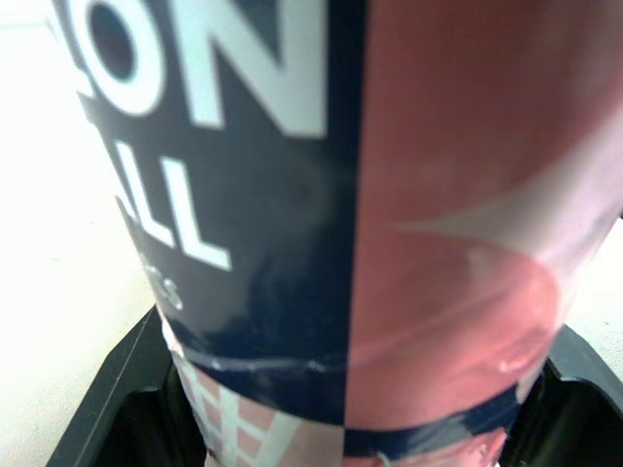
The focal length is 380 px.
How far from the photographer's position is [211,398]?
2.27 inches

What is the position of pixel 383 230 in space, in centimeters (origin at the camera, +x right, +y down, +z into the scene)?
(0.8, 0.0, 4.1)

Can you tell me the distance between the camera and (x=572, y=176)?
43 millimetres

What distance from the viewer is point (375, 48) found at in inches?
1.28

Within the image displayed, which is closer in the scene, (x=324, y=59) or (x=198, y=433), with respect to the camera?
(x=324, y=59)

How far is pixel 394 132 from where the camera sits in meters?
0.04

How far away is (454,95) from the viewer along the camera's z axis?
0.04 m

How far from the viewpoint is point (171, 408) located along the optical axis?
62 millimetres

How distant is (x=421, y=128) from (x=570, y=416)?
0.06 metres

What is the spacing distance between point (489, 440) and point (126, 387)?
0.06m

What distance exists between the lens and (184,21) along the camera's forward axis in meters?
0.03

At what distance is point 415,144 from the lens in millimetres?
37

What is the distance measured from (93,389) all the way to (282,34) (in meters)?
0.06

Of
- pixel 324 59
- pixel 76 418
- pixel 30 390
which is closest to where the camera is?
pixel 324 59

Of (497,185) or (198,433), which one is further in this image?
(198,433)

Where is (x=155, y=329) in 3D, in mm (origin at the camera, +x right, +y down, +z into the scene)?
(-29, 18, 70)

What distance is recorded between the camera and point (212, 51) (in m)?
0.04

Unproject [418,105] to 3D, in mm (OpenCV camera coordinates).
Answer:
(10, -12, 36)

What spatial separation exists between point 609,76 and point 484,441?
54 mm

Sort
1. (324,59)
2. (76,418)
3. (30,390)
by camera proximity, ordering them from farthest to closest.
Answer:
1. (30,390)
2. (76,418)
3. (324,59)

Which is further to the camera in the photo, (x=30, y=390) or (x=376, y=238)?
(x=30, y=390)

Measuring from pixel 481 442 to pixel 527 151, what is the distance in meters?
0.05

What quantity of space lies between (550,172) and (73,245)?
127mm
